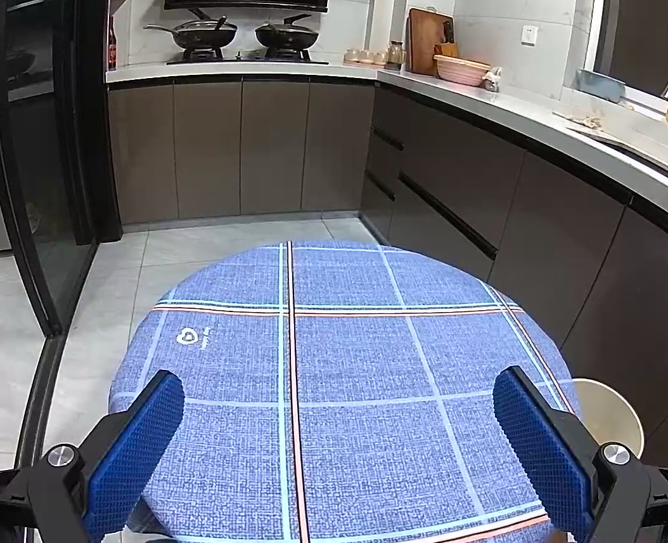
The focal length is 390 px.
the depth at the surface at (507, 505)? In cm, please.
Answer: 28.7 cm
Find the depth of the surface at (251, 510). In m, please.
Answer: 0.277 m
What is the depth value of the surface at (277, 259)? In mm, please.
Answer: 612 mm
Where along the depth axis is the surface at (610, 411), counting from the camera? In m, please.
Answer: 0.530 m
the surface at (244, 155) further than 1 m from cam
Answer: yep
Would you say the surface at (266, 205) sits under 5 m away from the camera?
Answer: yep
